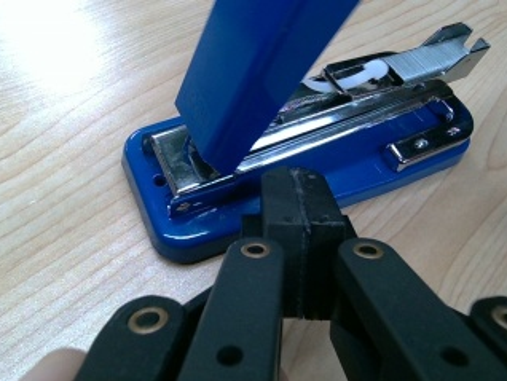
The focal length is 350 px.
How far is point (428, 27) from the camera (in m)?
0.203
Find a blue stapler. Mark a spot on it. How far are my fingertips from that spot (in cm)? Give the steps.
Where the fingertips would meet: at (286, 197), depth ≈ 11.2 cm
Blue stapler: at (369, 123), depth ≈ 11.8 cm
Forward = object depth − fingertip depth = 11.8 − 11.2 = 0.6 cm
Right of the fingertips ≈ 2.9 cm
Down from the fingertips ≈ -2.5 cm
Distance = √(forward² + right² + down²) = √(0.6² + 2.9² + (-2.5)²) = 3.9 cm
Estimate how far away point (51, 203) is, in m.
0.111
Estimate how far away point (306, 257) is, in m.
0.062
